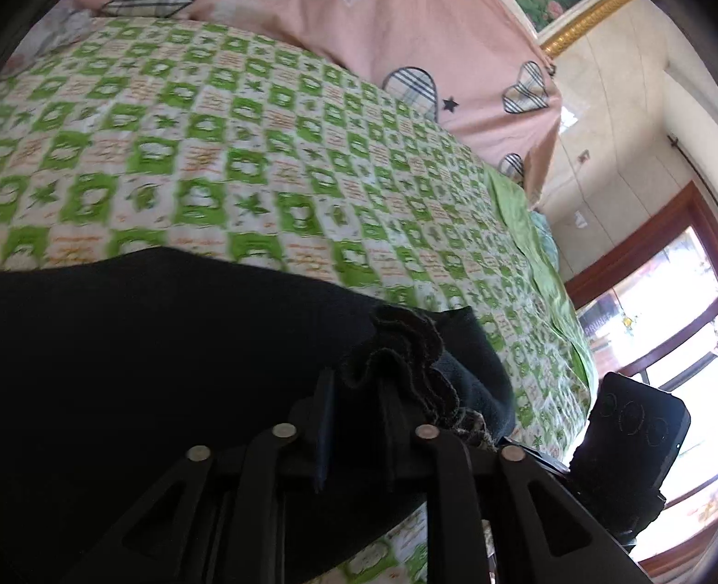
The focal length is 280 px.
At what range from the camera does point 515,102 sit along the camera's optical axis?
563 mm

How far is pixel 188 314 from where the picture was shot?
0.329 ft

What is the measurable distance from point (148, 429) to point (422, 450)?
10.2 cm

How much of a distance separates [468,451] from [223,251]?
0.164 metres

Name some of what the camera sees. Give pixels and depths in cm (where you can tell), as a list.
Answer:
- window (673, 316)
- black pants (153, 353): 8.7 cm
- green-and-white checked bedspread (268, 146): 23.4 cm

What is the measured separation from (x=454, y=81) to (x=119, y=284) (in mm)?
681

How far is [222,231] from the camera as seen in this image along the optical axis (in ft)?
0.546

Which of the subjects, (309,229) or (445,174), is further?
(445,174)

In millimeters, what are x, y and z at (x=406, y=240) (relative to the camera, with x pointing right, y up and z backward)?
(53, 58, -312)

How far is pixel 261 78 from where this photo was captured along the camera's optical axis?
26.1cm

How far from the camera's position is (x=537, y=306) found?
18.69 inches

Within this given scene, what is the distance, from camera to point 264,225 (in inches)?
7.52

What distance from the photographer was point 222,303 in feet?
0.364

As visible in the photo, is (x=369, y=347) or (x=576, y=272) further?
(x=576, y=272)

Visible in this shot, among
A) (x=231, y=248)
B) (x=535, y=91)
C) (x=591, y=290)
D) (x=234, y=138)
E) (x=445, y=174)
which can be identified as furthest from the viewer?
(x=591, y=290)

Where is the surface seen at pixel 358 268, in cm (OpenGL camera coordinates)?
(-0.1, 1.9, -22.8)

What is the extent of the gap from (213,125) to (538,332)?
50.0cm

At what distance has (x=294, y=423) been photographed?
0.076 meters
